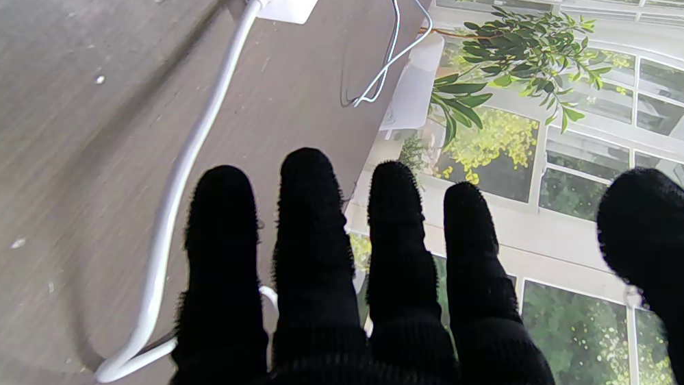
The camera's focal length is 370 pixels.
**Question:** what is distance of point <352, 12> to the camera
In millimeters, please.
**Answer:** 423 mm

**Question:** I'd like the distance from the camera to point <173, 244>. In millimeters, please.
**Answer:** 244 mm

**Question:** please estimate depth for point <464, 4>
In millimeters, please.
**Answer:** 927 mm

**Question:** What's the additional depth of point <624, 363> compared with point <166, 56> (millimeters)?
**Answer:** 327 mm

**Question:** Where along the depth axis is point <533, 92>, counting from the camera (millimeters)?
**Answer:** 778 mm

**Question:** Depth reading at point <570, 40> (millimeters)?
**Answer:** 858 mm

